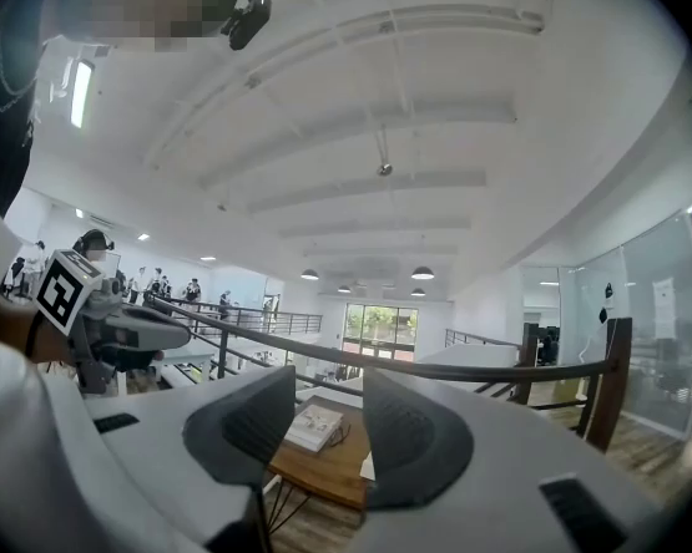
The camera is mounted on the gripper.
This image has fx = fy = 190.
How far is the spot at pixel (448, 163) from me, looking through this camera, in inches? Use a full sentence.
The camera is separated from the spot at pixel (448, 163) by 110.9 in.

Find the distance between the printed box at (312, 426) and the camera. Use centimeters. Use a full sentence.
The printed box at (312, 426) is at a depth of 66.5 cm.

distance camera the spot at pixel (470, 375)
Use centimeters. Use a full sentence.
From the lens, the spot at pixel (470, 375) is about 85.6 cm away.

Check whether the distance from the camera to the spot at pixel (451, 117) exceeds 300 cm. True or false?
false

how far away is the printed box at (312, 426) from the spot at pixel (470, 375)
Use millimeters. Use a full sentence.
The 3D distance between the spot at pixel (470, 375) and the printed box at (312, 426) comes to 837 mm.

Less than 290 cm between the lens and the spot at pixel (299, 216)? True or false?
false

